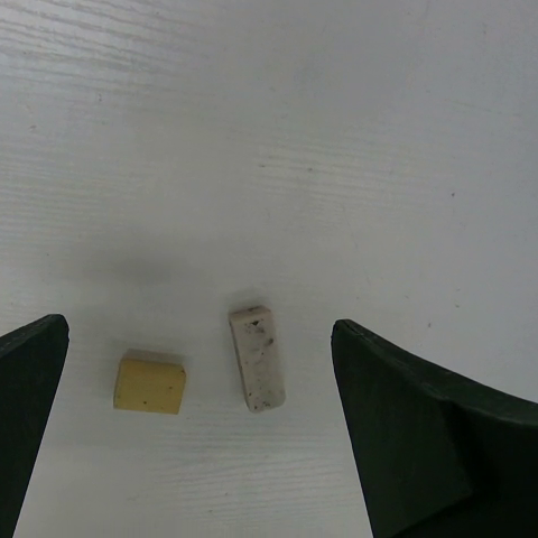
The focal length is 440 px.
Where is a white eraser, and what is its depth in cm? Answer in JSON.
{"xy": [253, 324], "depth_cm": 21.6}
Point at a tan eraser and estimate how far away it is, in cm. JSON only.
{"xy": [148, 386], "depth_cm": 21.0}
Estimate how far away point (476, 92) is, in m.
0.222
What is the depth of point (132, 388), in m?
0.208
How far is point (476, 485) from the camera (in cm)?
6.8
